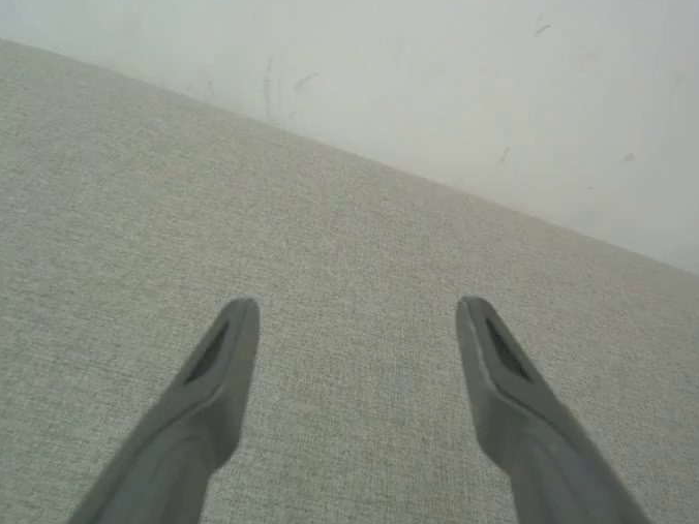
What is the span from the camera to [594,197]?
1.858 ft

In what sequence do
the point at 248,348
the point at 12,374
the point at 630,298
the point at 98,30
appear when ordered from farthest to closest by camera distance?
1. the point at 98,30
2. the point at 630,298
3. the point at 12,374
4. the point at 248,348

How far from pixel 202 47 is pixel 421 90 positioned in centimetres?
22.9

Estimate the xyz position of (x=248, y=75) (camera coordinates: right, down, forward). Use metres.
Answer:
(-0.106, -0.195, 0.531)

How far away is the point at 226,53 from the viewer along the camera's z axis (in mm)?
520

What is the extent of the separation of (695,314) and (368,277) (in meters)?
0.239

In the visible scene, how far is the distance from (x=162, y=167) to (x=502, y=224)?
0.760 feet

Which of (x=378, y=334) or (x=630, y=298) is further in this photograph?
(x=630, y=298)

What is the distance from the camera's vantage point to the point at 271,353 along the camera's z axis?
0.223 m

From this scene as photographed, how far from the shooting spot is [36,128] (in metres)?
0.308

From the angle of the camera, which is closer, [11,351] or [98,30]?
[11,351]

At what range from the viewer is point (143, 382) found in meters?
0.199

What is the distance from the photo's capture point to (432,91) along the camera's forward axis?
1.683 ft

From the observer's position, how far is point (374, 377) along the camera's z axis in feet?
0.751

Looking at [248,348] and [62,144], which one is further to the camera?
[62,144]

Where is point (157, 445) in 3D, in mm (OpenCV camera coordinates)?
(-26, 25, 71)

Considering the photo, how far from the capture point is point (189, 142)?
0.347m

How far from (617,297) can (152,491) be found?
33.5 centimetres

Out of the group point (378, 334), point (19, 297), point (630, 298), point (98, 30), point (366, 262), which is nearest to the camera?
point (19, 297)

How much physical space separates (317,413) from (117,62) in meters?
0.490

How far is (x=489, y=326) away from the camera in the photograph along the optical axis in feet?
0.298

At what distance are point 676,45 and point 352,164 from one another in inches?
13.30

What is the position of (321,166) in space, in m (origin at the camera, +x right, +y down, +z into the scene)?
(-0.021, -0.068, 0.365)
